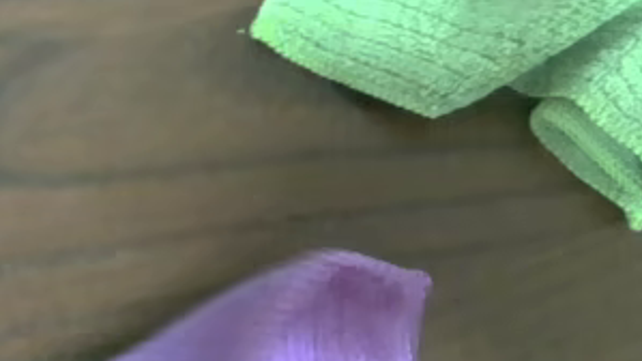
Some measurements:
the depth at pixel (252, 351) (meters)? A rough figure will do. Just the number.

0.20

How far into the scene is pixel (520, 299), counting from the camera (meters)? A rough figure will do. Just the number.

0.21

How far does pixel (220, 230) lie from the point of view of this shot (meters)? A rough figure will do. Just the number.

0.21

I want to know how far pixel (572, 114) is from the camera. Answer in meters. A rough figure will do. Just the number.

0.20

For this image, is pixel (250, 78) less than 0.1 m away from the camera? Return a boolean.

false

